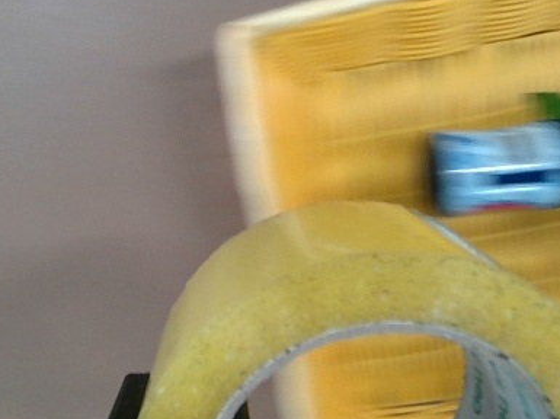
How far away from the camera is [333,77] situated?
320mm

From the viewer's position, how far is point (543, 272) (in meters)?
0.355

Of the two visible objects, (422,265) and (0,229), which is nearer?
(422,265)

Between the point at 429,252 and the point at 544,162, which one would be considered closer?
the point at 429,252

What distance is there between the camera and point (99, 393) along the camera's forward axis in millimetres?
355

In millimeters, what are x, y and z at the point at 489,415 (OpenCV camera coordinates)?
(58, 57, 162)

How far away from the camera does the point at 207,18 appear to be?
31.6cm

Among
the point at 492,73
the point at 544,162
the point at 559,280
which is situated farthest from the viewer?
the point at 559,280

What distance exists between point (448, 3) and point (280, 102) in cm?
9.1

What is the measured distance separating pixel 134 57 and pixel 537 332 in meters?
0.265

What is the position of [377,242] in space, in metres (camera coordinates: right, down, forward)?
(0.020, 0.007, 0.120)

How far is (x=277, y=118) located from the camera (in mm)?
280

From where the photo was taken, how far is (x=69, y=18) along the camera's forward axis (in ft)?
1.016

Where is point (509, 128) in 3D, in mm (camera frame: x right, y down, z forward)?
(120, -43, 307)

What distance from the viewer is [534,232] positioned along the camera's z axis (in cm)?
35.0

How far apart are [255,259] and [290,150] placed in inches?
6.69

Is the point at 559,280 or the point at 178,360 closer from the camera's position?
the point at 178,360

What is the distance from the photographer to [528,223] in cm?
34.8

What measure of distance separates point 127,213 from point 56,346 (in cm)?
10.0

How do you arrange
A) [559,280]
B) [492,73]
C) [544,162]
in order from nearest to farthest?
[544,162] < [492,73] < [559,280]

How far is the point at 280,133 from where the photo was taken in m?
0.283

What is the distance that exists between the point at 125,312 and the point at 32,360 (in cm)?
7.0

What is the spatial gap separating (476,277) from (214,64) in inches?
9.48
